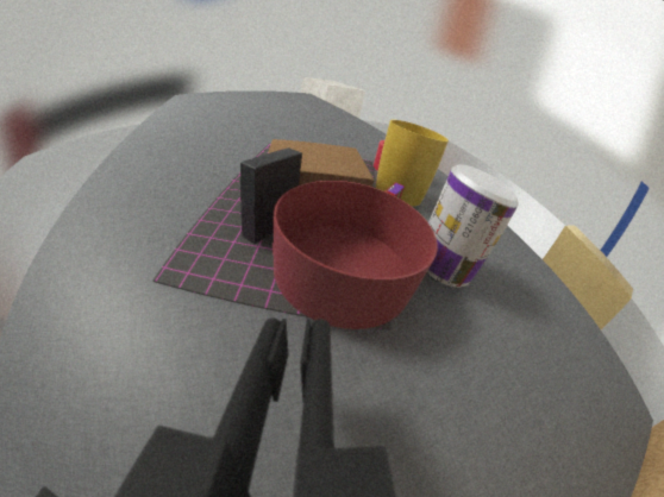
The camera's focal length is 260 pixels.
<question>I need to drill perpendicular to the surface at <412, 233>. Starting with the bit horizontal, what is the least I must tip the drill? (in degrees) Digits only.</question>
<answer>1</answer>
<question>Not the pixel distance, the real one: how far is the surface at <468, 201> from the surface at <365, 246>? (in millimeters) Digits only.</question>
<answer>115</answer>
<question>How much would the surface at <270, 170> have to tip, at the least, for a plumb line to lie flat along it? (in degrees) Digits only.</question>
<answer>1</answer>
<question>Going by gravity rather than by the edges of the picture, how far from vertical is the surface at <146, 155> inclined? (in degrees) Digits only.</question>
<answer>90</answer>
